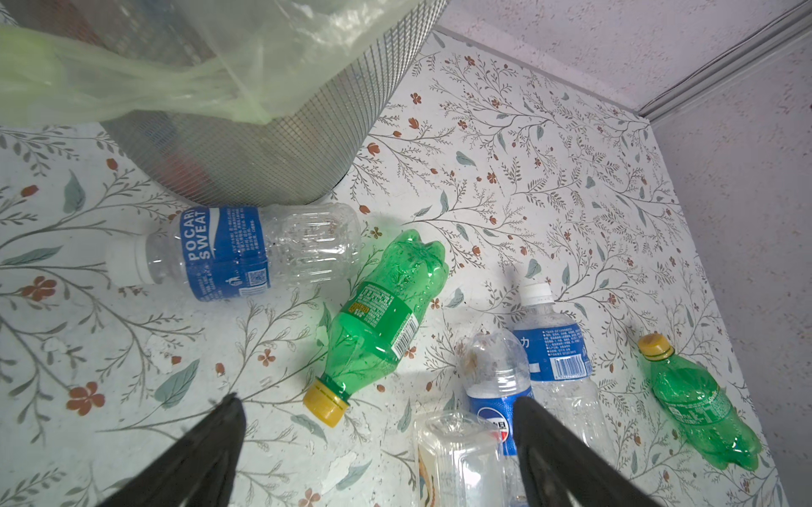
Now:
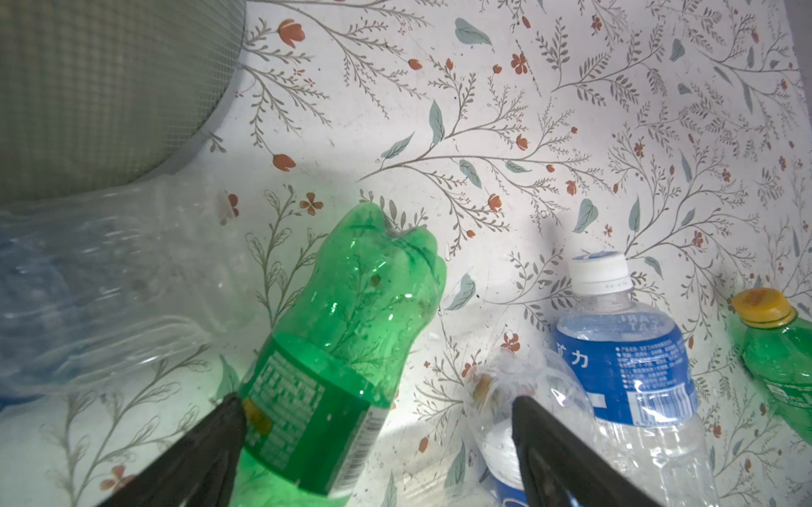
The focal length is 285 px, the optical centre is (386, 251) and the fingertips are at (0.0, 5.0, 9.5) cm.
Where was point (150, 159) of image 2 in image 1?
[315, 197]
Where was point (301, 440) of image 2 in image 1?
[382, 316]
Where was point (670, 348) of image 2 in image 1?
[571, 332]
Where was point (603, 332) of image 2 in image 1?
[536, 324]
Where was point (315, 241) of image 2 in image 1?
[376, 252]
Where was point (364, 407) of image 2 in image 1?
[409, 312]
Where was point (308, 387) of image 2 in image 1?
[386, 296]
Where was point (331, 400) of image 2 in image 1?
[396, 303]
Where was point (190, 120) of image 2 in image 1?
[332, 184]
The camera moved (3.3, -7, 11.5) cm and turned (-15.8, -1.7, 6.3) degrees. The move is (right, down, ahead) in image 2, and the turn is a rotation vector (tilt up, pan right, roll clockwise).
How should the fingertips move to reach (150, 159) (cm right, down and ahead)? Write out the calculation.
Same point in image 1: (315, 197)
Lens distortion: small
Corrected for the turn = (315, 197) rotated by (15.8, 1.7, -6.3) degrees = (307, 118)
Parallax in x = 307 − 150 = 157 px
Pixels from centre = 307 − 386 = -79 px
Depth = (focal length × move right − pixels from centre × move ahead) / parallax = (285 × 3.3 − (-79) × 11.5) / 157 = (940.5 − (-908.5)) / 157 = 1849 / 157 = 11.8 cm
Right of the camera ≈ -9.8 cm
Down from the camera ≈ -3.6 cm
Offset = (right, down, depth) − fingertips = (-9.8, -3.6, 11.8) − (0.0, 5.0, 9.5) = (-9.8, -8.6, 2.3) cm
Between the fingers? no
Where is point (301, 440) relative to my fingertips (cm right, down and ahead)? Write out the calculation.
Same point in image 1: (382, 316)
Lens distortion: small
Corrected for the turn = (382, 316) rotated by (15.8, 1.7, -6.3) degrees = (393, 236)
Parallax in y = 236 − 440 = -204 px
Pixels from centre = 236 − 251 = -15 px
Depth = (focal length × move down − pixels from centre × move ahead) / parallax = (285 × (-7) − (-15) × 11.5) / (-204) = (-1995 − (-172.5)) / (-204) = -1822.5 / (-204) = 8.9 cm
Right of the camera ≈ -2.7 cm
Down from the camera ≈ 5.6 cm
Offset = (right, down, depth) − fingertips = (-2.7, 5.6, 8.9) − (0.0, 5.0, 9.5) = (-2.7, 0.6, -0.6) cm
Between the fingers? maybe
